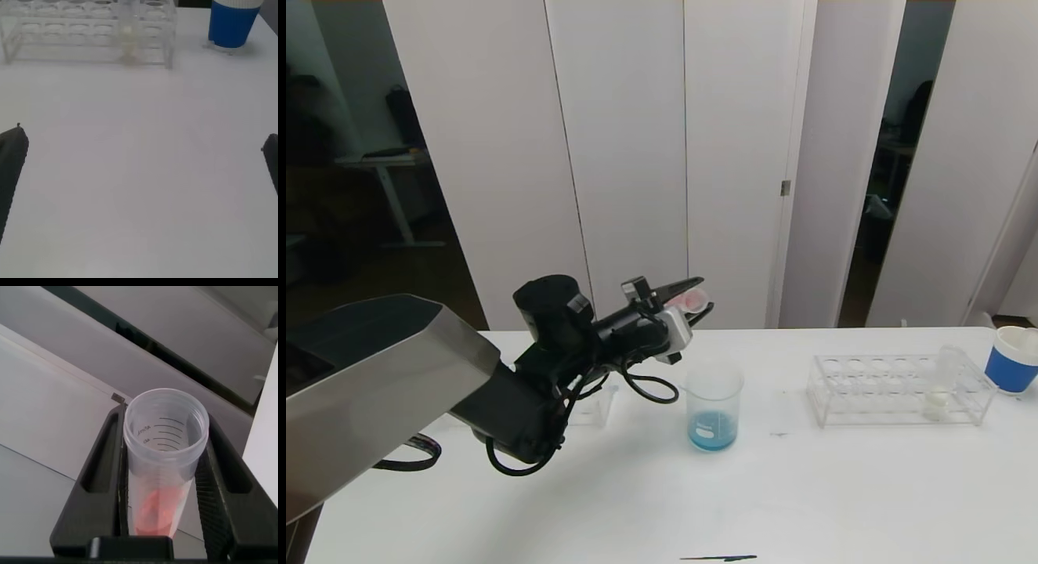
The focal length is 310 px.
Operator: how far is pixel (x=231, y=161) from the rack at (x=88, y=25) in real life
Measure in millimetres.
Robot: approx. 262 millimeters
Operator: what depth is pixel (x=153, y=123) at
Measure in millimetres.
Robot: approx. 356 millimeters
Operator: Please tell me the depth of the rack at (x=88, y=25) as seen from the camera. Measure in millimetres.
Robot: approx. 425 millimeters
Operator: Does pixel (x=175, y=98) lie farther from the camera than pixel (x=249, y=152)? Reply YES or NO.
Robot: YES
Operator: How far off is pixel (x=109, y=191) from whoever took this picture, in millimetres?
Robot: approx. 279 millimeters
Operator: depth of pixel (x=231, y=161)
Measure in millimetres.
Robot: approx. 318 millimeters
